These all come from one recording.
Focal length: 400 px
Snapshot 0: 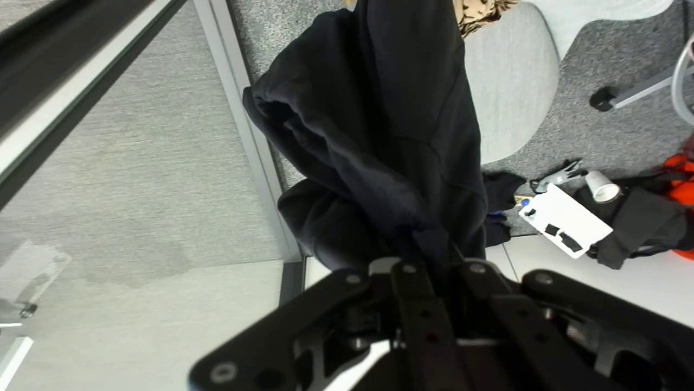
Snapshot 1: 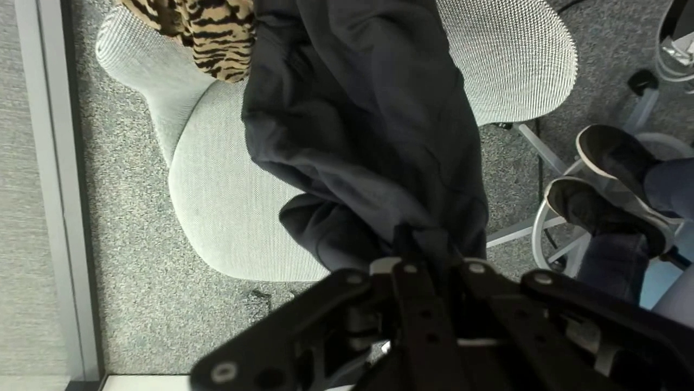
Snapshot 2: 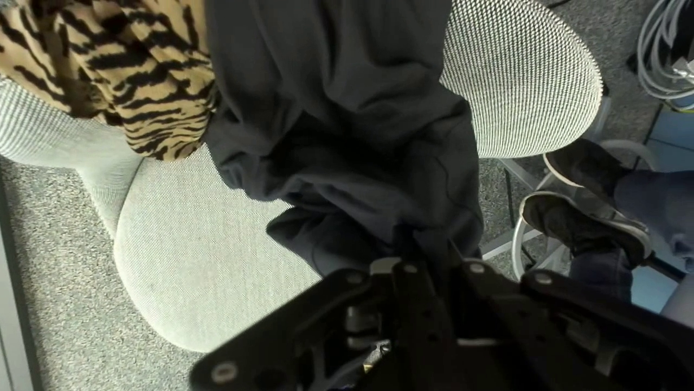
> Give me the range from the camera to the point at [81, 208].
36.7 inches
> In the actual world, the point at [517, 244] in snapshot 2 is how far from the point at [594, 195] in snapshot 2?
9.3 inches
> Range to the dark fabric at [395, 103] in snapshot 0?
6.7 inches
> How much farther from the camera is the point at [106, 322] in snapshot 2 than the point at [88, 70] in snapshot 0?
22.6 inches
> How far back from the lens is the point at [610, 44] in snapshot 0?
50.0 inches
